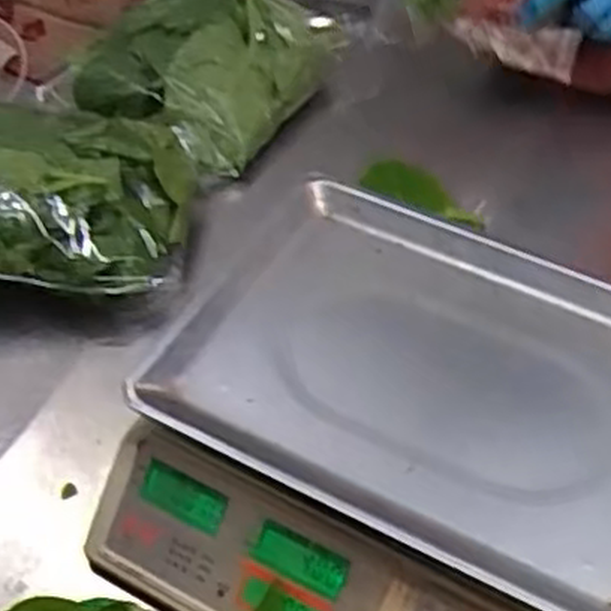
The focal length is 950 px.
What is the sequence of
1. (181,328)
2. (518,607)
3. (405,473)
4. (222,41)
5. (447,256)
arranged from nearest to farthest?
(518,607) → (405,473) → (181,328) → (447,256) → (222,41)

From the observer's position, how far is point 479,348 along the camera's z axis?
0.630m

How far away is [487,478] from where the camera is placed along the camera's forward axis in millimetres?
564

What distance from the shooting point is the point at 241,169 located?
0.893 m

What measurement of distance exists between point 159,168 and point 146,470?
0.332 metres

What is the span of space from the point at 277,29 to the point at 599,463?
559mm

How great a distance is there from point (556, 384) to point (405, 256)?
0.482ft

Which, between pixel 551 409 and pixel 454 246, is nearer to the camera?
pixel 551 409

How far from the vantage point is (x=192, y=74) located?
0.904 metres

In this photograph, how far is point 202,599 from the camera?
0.586m

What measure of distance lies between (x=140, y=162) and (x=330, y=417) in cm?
32.6

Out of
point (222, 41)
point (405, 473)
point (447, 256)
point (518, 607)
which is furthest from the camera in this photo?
point (222, 41)

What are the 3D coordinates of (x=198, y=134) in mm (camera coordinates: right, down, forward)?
(-98, -155, 884)

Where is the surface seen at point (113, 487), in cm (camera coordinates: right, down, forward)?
(-12.5, 11.8, 61.2)

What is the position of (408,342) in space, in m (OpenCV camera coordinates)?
(0.069, 0.025, 0.635)

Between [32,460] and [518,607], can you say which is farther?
[32,460]

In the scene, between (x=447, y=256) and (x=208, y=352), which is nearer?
(x=208, y=352)

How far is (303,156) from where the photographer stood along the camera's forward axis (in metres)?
0.912

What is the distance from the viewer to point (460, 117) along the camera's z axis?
951mm

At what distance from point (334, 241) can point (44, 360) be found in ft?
0.841

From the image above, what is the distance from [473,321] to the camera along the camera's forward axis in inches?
25.43

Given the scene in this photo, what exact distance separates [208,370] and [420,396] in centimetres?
13.6

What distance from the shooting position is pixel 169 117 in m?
0.879
